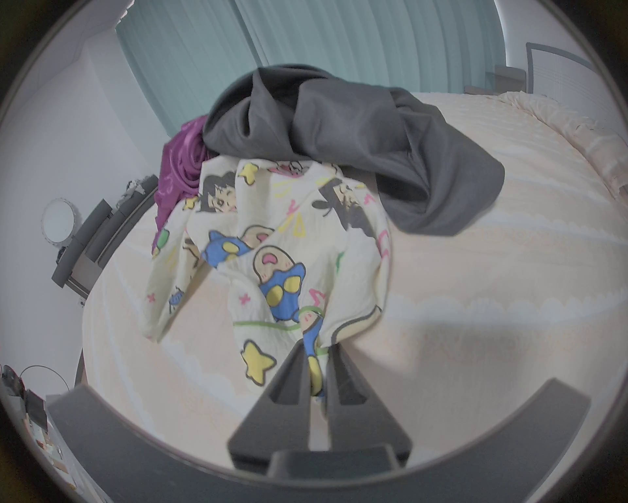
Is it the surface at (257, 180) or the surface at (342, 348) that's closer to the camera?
The surface at (342, 348)

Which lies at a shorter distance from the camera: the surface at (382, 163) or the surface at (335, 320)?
The surface at (335, 320)

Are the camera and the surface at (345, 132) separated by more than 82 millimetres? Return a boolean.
True

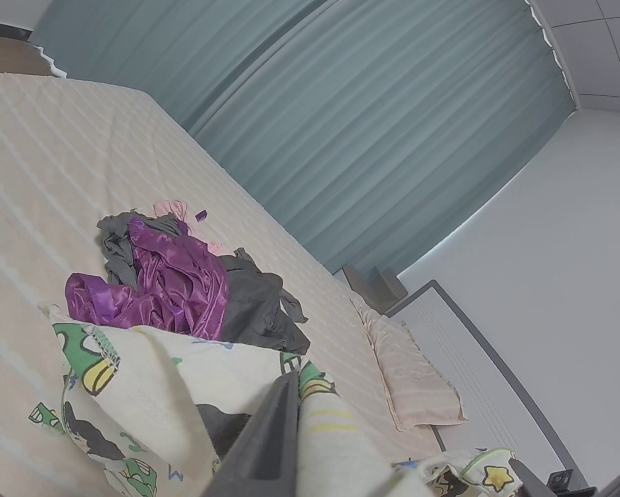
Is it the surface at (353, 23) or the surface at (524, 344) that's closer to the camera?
The surface at (524, 344)

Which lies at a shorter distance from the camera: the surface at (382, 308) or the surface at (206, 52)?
The surface at (206, 52)

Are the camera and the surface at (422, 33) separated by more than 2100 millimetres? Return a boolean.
False

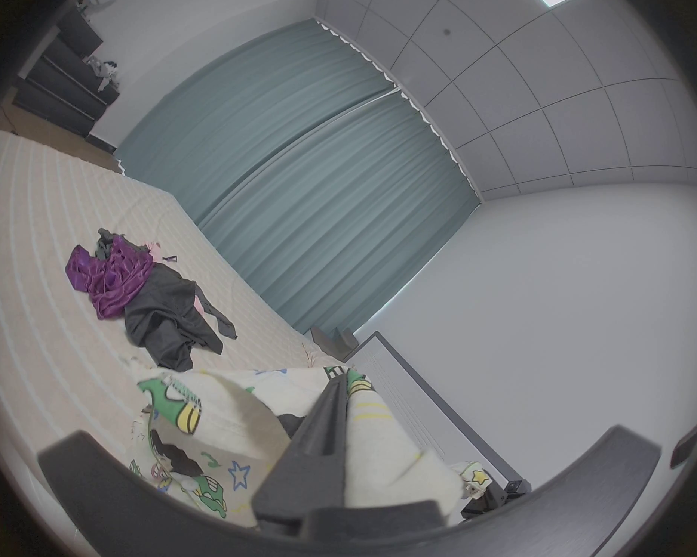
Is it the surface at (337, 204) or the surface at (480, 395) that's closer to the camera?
The surface at (480, 395)

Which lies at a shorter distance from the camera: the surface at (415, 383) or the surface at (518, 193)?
The surface at (415, 383)

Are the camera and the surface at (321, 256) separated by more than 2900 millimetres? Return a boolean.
False

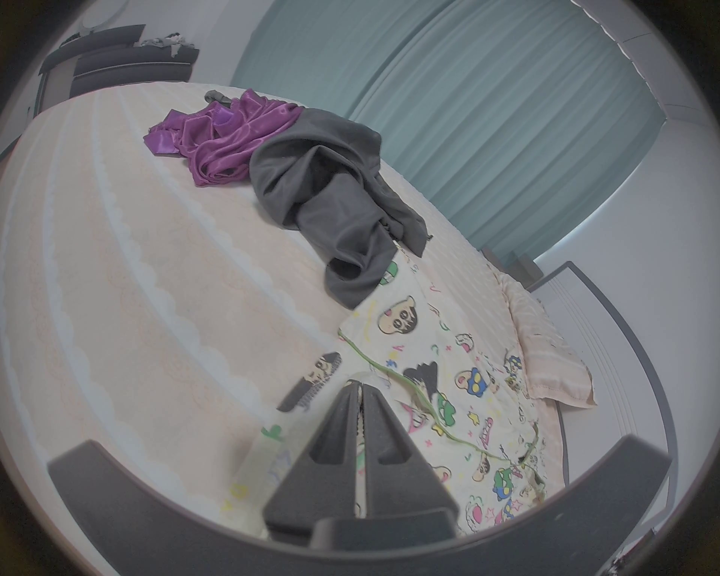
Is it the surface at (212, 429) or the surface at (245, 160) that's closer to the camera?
The surface at (212, 429)

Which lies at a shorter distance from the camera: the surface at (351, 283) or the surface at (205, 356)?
The surface at (205, 356)

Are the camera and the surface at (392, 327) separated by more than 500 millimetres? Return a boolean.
False

